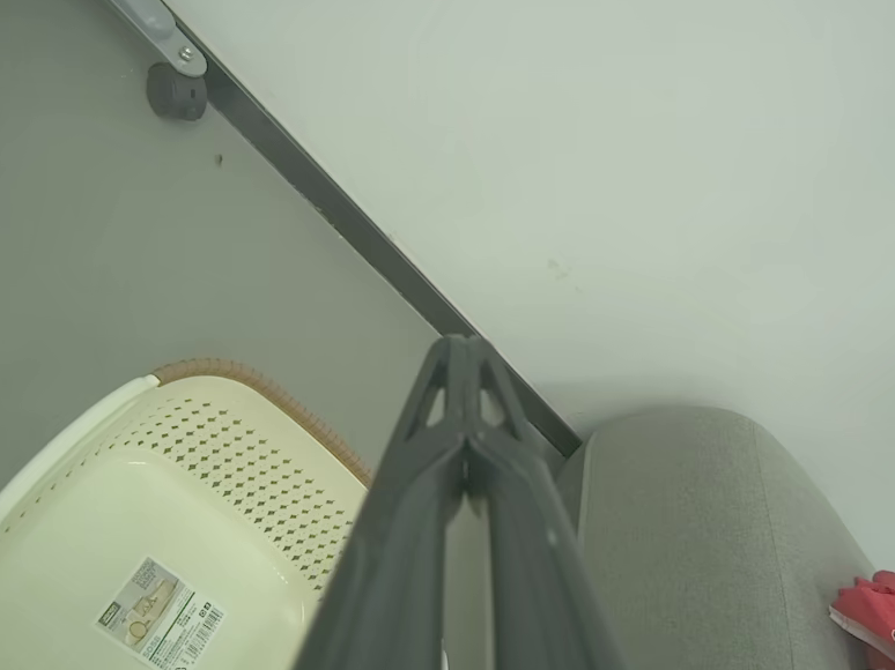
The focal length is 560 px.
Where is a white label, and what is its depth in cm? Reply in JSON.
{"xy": [163, 620], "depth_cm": 42.5}
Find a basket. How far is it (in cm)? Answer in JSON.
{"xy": [133, 583], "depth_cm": 42.1}
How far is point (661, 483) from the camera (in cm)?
66.4
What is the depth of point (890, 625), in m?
0.483
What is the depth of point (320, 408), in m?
0.604
